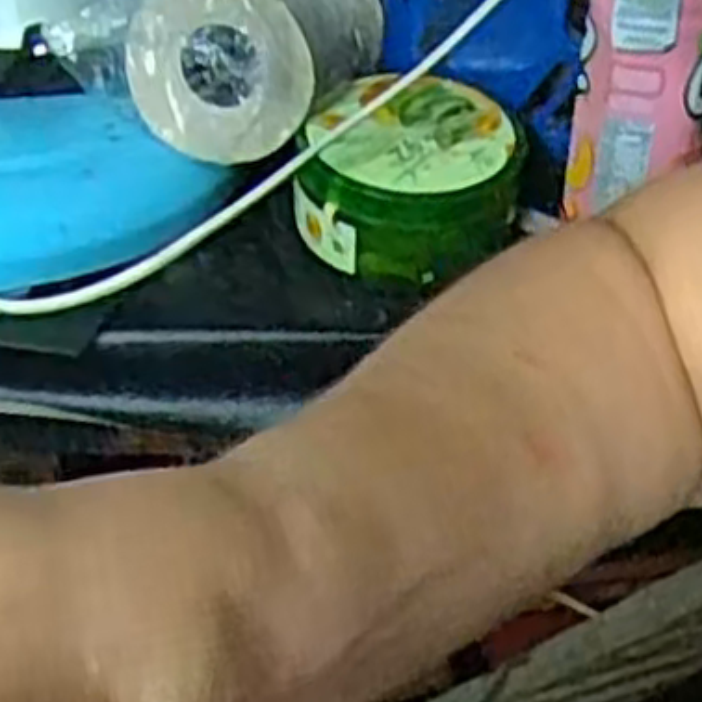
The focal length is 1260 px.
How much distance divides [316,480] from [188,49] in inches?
14.82

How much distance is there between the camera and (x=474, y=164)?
55.2 cm

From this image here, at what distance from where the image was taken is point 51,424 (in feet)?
1.86

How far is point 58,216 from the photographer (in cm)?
54.2

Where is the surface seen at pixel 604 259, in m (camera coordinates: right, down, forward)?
(0.067, -0.024, 0.330)

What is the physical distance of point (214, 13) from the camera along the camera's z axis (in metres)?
0.56

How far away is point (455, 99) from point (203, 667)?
0.45 metres

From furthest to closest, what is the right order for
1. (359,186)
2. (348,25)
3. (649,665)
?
(348,25)
(359,186)
(649,665)

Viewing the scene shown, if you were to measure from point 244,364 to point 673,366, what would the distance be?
26.1 centimetres

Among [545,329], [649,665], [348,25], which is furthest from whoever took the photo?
[348,25]

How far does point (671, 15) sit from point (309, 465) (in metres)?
0.33

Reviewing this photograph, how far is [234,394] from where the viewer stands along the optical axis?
0.55 metres

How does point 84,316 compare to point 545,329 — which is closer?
point 545,329

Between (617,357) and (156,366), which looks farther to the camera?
(156,366)

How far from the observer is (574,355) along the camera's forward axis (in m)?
0.30

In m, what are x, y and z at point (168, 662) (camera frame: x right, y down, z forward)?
(-0.023, 0.039, 0.170)

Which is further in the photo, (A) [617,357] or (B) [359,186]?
(B) [359,186]

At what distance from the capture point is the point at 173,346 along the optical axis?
54.7cm

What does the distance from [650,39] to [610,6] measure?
22 mm

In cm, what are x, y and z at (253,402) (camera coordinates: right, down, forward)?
(-4.1, 2.1, 55.1)

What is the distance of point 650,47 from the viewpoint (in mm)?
492

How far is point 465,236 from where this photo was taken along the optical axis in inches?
22.09

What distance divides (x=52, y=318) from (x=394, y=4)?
0.714ft
